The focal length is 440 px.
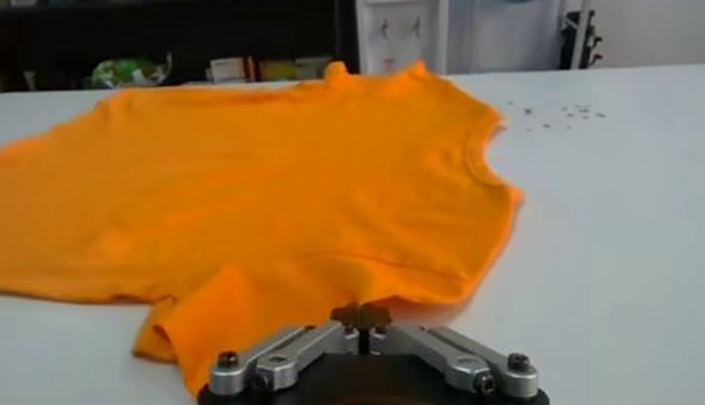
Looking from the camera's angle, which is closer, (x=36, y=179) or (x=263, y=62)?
(x=36, y=179)

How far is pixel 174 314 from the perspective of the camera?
22.3 centimetres

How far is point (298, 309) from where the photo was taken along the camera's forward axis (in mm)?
261

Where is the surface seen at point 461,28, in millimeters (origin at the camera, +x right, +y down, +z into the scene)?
(430, -684, 1752)

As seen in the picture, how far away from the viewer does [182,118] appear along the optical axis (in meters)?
0.553

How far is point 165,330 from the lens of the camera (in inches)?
8.65

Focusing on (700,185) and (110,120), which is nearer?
(700,185)

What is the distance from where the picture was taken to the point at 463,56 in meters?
1.798

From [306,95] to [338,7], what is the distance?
1121 millimetres

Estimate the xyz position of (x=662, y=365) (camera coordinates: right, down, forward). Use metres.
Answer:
(0.145, 0.076, 0.207)

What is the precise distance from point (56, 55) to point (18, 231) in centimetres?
215.2

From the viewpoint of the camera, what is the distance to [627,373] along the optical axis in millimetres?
205

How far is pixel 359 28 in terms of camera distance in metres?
1.496

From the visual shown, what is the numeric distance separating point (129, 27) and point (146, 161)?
5.993 ft

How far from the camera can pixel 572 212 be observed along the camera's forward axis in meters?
0.320

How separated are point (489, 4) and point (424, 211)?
5.556 feet

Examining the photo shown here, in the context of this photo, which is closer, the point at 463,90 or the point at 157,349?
the point at 157,349

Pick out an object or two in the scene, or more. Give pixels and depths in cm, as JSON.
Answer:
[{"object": "shirt", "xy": [251, 188], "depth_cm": 38.3}]
